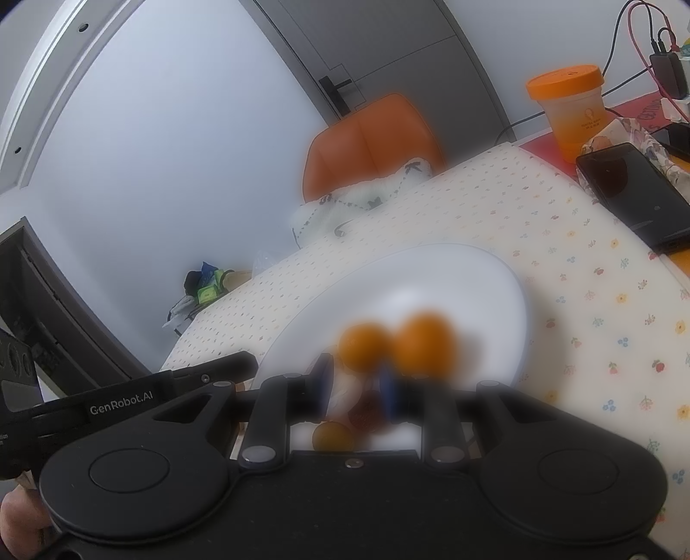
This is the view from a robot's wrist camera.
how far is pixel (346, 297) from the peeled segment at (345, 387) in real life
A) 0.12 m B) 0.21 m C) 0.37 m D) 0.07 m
A)
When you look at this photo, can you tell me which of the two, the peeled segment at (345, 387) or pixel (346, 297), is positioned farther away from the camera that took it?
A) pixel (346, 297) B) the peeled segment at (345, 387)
A)
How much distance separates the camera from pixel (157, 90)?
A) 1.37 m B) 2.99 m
A)
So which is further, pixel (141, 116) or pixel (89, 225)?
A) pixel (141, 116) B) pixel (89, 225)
B)
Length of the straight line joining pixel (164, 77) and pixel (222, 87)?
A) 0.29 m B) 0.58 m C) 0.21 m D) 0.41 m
D)
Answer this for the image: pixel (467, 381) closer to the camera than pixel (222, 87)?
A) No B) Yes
B)
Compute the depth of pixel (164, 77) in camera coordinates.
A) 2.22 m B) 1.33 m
B)
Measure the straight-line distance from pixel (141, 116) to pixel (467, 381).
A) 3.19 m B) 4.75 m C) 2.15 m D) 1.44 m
C)
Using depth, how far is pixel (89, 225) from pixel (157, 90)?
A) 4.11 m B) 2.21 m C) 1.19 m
C)
